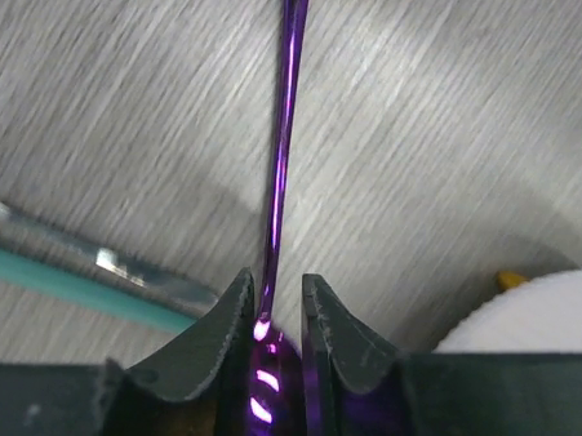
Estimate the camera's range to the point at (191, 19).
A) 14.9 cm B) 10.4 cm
A
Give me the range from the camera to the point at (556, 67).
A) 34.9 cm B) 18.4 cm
B
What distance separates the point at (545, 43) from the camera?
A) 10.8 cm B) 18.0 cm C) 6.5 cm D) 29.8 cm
B
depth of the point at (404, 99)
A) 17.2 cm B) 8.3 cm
A
